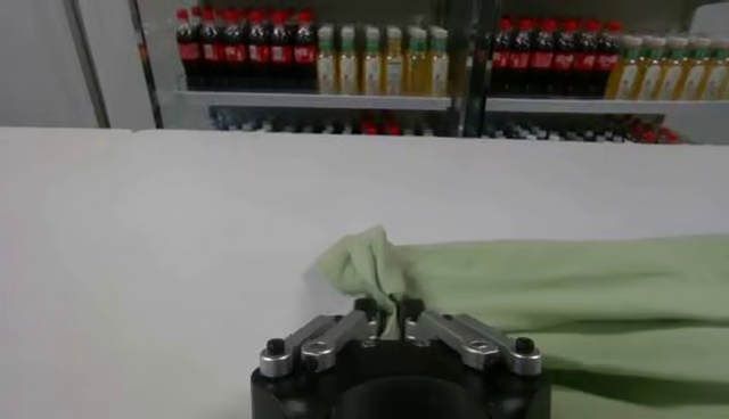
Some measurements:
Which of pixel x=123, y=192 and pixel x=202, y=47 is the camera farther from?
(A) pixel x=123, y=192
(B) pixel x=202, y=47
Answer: (B)
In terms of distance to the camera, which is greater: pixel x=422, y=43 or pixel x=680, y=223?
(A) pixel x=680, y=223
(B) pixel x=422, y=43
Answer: (B)
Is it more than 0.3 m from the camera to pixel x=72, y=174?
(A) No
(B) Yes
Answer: (B)
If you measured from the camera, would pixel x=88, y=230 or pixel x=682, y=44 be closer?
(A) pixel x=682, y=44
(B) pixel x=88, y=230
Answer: (B)
